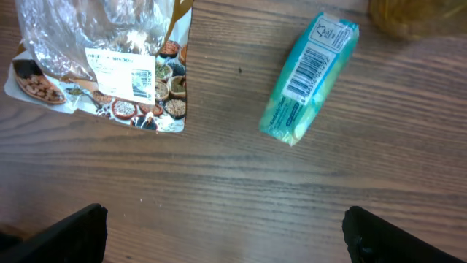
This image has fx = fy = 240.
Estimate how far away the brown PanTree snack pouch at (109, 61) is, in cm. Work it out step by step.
Real span ≈ 13.1 cm
Endpoints: (16, 56), (184, 66)
Span in the image = √((184 - 16)² + (66 - 56)²) = 168 px
Distance = focal length × real span / span in the image = 240 × 13.1 / 168 = 18.7 cm
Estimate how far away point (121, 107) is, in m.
0.203
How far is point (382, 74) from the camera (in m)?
0.167
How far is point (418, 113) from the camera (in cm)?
16.9
